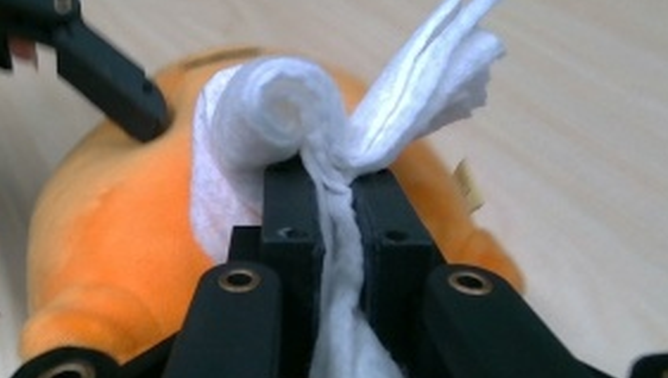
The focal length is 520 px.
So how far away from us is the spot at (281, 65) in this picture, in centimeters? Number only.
9.1

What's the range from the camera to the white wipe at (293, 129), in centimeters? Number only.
9.3

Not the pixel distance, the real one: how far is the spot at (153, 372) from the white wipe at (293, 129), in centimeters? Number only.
4.8

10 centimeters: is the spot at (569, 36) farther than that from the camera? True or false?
True

